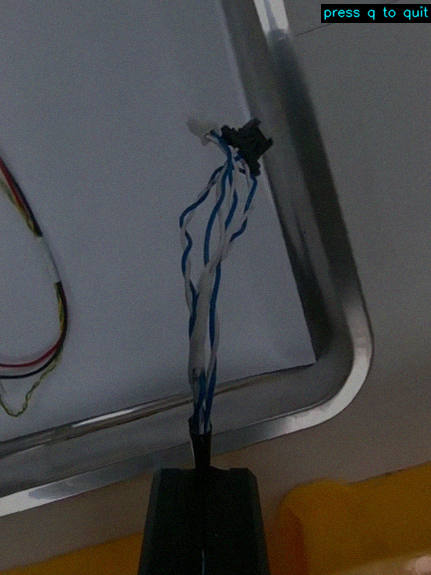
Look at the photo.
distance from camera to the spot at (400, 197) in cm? Estimated at 21.9 centimeters.
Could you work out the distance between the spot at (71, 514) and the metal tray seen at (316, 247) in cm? approx 21.2 centimeters
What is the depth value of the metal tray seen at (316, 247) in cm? That's 20.1 centimeters.
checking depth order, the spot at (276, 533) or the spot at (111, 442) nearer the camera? Should be the spot at (111, 442).
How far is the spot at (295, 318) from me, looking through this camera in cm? Around 22.6 centimeters.
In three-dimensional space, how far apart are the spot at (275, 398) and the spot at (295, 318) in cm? About 4.1 centimeters.
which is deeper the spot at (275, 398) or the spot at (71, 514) The spot at (71, 514) is the farther one.
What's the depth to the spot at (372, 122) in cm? It's about 20.9 centimeters away.
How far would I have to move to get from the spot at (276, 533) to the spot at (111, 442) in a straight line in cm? ~11.9 centimeters
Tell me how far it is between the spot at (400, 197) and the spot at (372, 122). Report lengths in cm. Estimated: 4.0 centimeters.
